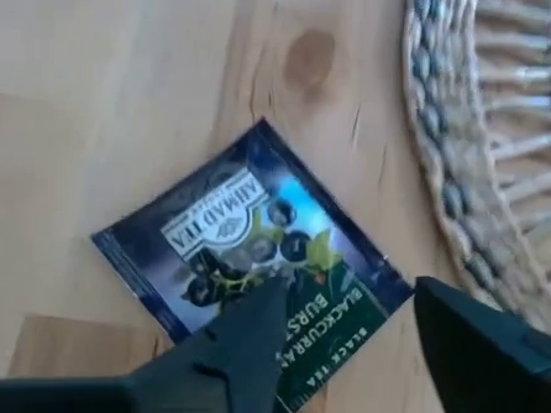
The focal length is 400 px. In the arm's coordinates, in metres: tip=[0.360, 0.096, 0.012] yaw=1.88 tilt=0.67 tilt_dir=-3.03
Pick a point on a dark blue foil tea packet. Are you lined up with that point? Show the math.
Dark blue foil tea packet: at (250, 224)
Going straight down, the gripper lands at: (345, 298)
Offset right in the picture ≈ -0.031 m
Offset up in the picture ≈ 0.021 m
Picture right, in the arm's axes = (cos(yaw), sin(yaw)) = (cos(1.88), sin(1.88)) = (-0.304, 0.953)
Picture up, in the arm's axes = (-sin(yaw), cos(yaw)) = (-0.953, -0.304)
Move = offset right · picture right + offset up · picture up = -0.031 · (-0.304, 0.953) + 0.021 · (-0.953, -0.304) = (-0.011, -0.036) m
New position = tip + move = (0.360, 0.096) + (-0.011, -0.036) = (0.349, 0.060) m
Distance to move = √((-0.011)² + (-0.036)²) = 0.038 m
Lined up (within 0.02 m)? 0.038 ≥ 0.02, so no
